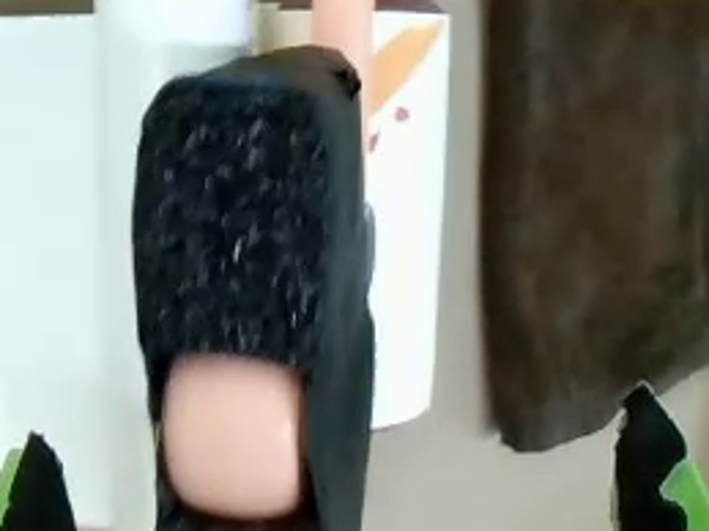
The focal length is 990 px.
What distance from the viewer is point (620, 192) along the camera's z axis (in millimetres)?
369

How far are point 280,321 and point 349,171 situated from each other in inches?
0.77

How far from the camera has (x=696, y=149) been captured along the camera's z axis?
1.303 ft

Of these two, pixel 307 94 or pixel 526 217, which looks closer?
pixel 307 94

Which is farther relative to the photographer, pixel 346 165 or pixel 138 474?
pixel 138 474

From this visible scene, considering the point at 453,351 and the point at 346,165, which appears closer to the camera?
the point at 346,165

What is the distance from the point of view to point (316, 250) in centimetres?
10.0

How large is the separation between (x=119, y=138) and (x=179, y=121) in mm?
68

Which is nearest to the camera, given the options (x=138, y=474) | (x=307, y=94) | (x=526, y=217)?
(x=307, y=94)

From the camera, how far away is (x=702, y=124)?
0.398m

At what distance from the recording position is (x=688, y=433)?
0.455m

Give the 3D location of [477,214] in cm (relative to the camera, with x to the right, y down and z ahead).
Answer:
(4.2, -1.7, 33.5)

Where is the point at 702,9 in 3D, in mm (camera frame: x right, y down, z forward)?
(146, -102, 385)

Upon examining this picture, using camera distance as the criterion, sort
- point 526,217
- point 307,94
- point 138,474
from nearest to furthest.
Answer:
point 307,94 → point 138,474 → point 526,217

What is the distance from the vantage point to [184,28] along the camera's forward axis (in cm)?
15.4

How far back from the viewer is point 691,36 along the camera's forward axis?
0.383m

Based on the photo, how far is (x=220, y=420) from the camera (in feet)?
0.341

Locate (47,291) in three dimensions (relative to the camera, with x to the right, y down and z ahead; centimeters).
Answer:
(-5.8, 0.6, 18.2)

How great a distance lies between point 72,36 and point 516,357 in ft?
0.720

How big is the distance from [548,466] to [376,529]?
0.089 metres

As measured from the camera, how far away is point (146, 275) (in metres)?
0.101

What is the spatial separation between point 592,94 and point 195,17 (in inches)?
8.88

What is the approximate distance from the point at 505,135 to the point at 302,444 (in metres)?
0.239
